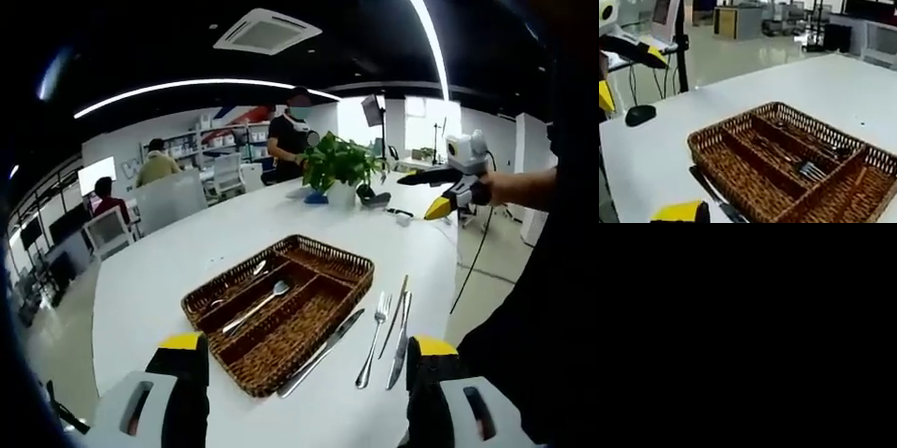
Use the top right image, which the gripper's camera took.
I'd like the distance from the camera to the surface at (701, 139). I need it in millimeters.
482mm.
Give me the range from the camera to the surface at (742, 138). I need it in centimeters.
52.5cm.
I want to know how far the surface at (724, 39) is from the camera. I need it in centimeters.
556.5cm.
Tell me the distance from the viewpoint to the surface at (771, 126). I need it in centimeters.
49.3cm.
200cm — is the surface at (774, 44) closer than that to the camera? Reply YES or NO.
NO.
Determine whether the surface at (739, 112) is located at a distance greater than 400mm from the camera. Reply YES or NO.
YES.
